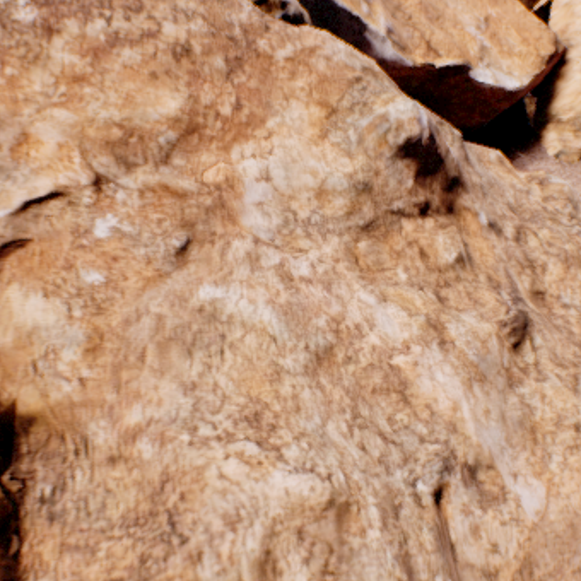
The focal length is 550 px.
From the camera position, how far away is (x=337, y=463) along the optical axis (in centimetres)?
1402

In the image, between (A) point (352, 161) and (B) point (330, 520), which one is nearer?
(B) point (330, 520)

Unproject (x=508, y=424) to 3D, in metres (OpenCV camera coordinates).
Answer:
(7.62, 4.69, 18.49)

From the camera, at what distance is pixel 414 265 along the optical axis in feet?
69.9

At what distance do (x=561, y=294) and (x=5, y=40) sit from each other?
2410 cm

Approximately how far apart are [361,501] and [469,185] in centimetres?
1691

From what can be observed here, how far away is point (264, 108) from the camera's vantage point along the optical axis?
2151 centimetres

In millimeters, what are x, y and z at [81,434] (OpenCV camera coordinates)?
(-5021, 3515, 13401)

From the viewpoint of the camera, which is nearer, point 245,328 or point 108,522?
point 108,522

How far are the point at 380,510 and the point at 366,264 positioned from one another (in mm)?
9647

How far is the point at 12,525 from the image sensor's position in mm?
11789

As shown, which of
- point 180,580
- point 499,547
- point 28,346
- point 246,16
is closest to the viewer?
point 180,580

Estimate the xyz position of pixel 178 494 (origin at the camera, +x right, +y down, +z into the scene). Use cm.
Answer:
(-246, 456, 1216)

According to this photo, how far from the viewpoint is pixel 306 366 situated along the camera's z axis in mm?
16237

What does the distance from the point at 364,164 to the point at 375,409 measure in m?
9.98

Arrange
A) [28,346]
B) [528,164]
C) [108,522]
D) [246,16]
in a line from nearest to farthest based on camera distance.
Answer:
1. [108,522]
2. [28,346]
3. [246,16]
4. [528,164]

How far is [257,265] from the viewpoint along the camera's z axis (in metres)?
18.2

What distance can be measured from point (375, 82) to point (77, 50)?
40.5 ft

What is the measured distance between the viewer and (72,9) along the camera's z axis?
18670 millimetres

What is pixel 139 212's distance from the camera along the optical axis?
17.4m

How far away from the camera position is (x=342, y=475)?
13.8 metres

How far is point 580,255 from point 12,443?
26.1m

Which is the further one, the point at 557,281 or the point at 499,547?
the point at 557,281
